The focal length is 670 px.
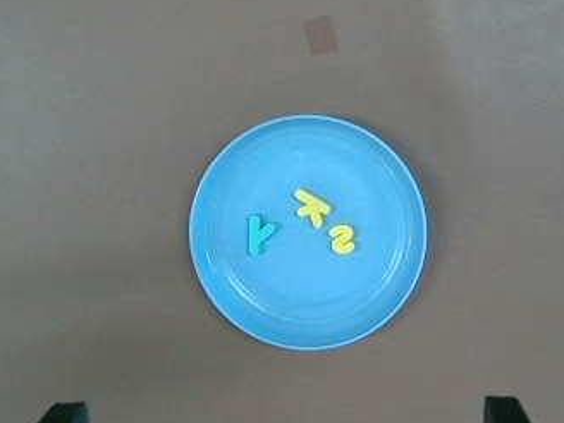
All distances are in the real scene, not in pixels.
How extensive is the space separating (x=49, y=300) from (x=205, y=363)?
0.149m

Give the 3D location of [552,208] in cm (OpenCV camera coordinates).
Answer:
(23.3, -0.2, 55.9)

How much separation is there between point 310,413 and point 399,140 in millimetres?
254

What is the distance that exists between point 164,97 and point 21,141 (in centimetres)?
13.2

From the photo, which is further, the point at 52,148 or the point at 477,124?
the point at 52,148

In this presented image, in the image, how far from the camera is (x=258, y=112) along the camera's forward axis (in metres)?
0.572

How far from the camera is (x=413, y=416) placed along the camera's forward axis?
594mm

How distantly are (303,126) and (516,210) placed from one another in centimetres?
19.7

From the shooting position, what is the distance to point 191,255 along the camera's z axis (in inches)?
23.40

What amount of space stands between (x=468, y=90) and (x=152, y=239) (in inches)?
11.91

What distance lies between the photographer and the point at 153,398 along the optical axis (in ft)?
2.016

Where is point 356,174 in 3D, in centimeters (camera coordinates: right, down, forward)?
(6.4, -3.2, 56.3)

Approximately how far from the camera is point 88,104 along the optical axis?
1.917 feet

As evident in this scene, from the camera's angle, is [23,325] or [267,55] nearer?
[267,55]

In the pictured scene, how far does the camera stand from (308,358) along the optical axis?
59.6 centimetres

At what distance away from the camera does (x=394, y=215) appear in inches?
22.16

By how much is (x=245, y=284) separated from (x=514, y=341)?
0.788 ft

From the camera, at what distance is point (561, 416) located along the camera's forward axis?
582mm

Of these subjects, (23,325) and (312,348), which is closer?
(312,348)

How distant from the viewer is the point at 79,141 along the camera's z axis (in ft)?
1.935

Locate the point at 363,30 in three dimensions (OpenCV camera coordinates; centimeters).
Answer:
(7.0, -15.4, 55.4)
